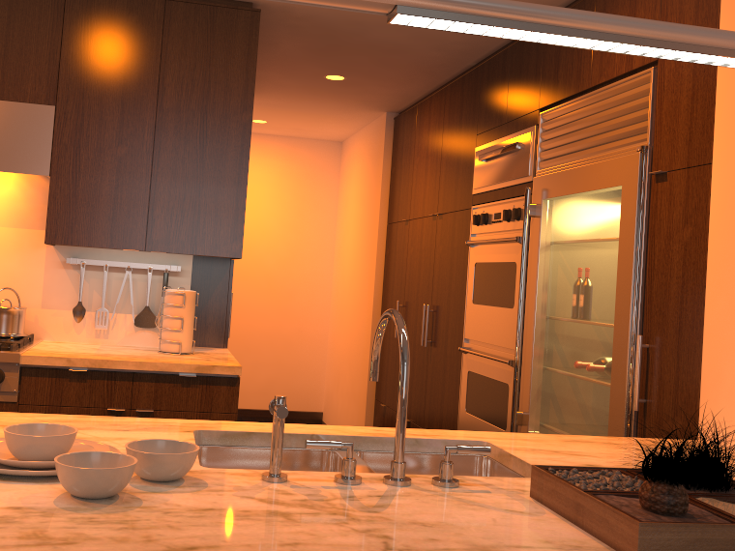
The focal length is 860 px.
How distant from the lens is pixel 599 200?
3348mm

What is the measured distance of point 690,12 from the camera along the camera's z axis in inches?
112

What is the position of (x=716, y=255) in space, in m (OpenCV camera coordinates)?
(1.02, -0.06, 2.58)

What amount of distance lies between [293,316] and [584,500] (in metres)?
6.48

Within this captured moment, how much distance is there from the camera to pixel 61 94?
12.3ft

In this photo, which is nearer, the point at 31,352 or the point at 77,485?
the point at 77,485

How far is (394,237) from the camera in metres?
6.20

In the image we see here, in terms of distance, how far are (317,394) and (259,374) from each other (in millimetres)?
575

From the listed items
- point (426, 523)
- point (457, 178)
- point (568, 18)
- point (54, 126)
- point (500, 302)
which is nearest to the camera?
point (426, 523)

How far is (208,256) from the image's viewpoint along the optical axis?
4353 mm

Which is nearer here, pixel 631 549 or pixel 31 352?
pixel 631 549

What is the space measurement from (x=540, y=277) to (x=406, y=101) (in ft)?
8.47

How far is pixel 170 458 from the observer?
60.8 inches

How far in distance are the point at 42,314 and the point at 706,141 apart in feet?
9.81

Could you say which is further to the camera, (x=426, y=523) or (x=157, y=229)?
(x=157, y=229)

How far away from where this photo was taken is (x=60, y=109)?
376 centimetres

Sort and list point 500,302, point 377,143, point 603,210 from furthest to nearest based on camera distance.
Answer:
1. point 377,143
2. point 500,302
3. point 603,210

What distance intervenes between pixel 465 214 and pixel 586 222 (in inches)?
54.7

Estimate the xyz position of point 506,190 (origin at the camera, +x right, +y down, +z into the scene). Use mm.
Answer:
(680, -417, 4242)

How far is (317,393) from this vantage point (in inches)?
313

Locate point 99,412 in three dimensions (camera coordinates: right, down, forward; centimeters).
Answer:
(-110, 56, 349)

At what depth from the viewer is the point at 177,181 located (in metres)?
3.89

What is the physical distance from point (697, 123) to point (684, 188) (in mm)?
212
